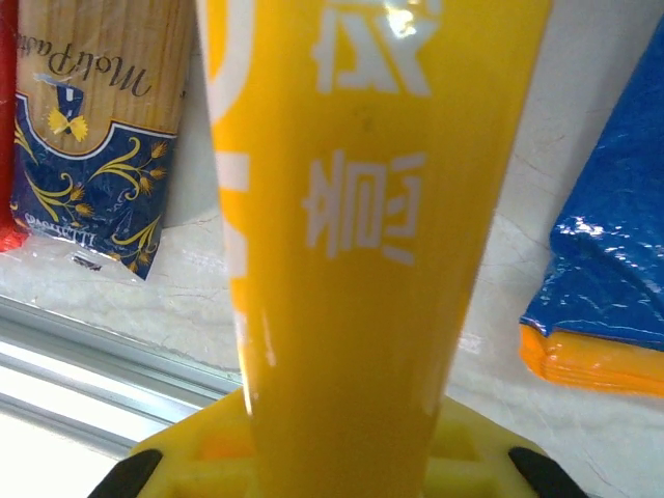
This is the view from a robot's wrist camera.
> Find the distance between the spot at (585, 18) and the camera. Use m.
0.157
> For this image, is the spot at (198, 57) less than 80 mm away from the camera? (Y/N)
N
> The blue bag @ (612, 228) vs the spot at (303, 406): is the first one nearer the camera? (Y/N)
N
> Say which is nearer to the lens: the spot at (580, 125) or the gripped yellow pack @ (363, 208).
gripped yellow pack @ (363, 208)
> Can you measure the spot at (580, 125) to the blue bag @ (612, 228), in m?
0.046
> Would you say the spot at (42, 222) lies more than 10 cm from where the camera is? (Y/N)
Y
